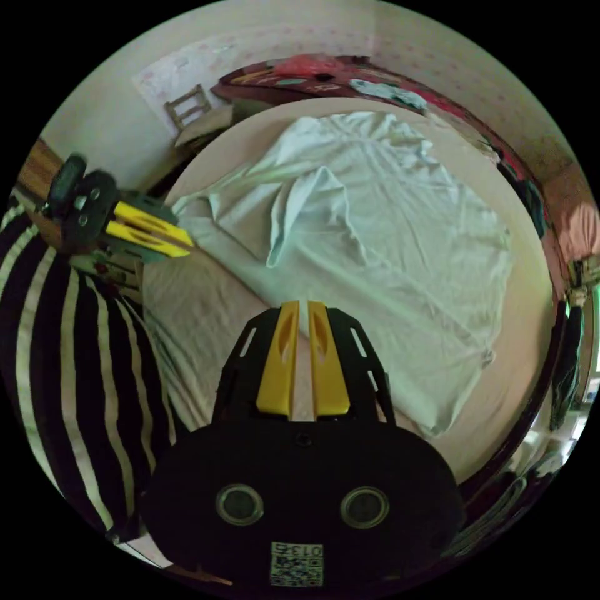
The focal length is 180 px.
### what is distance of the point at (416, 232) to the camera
Around 23.0 centimeters

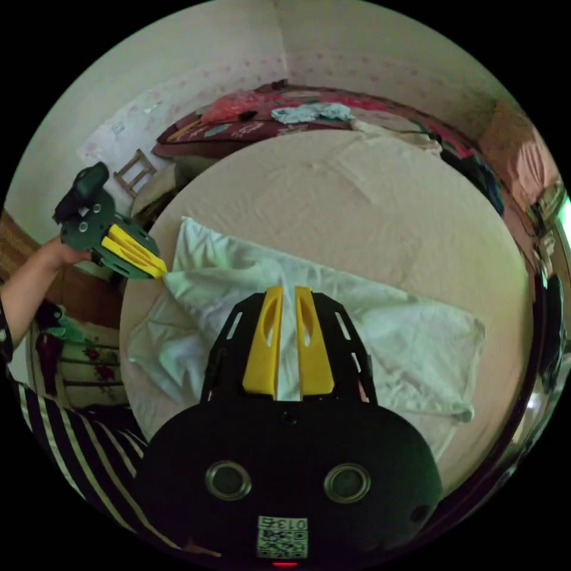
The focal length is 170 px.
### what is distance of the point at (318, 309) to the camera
Around 9.6 centimeters

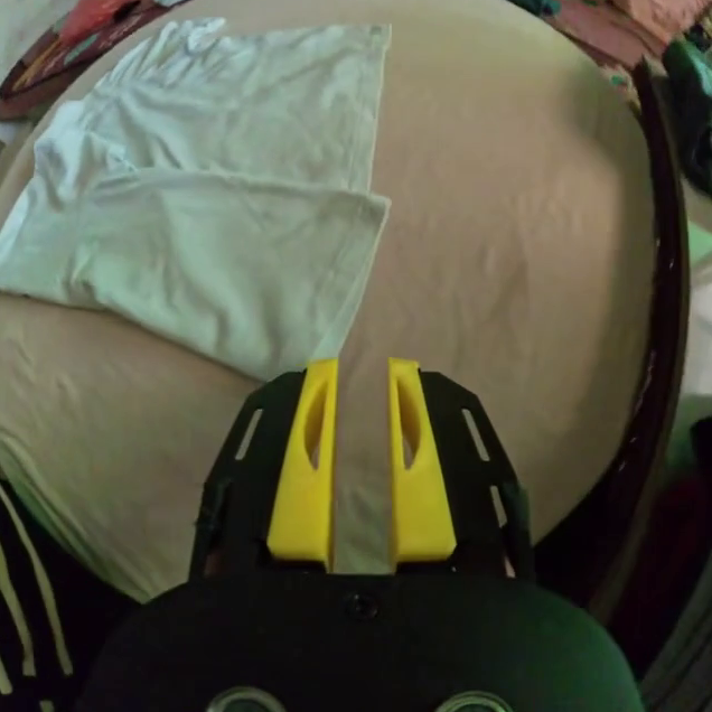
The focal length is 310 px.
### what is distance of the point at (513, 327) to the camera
Around 22.8 centimeters

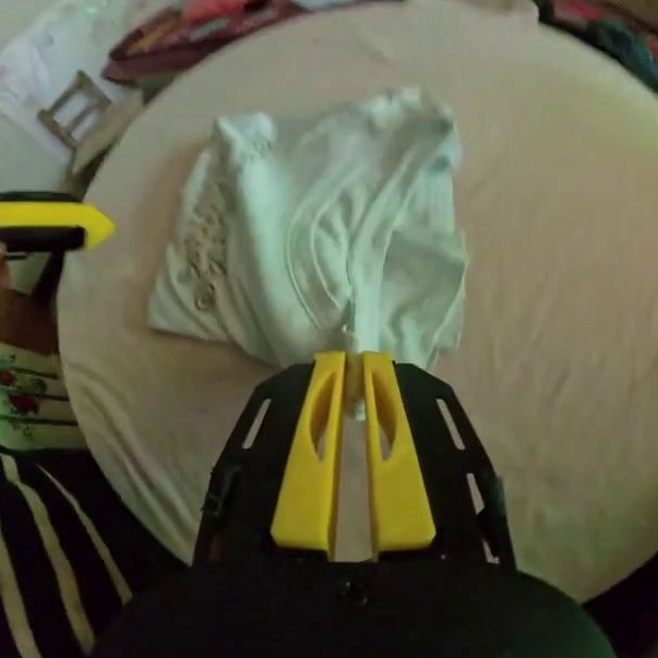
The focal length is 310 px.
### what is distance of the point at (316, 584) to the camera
Around 4.2 centimeters

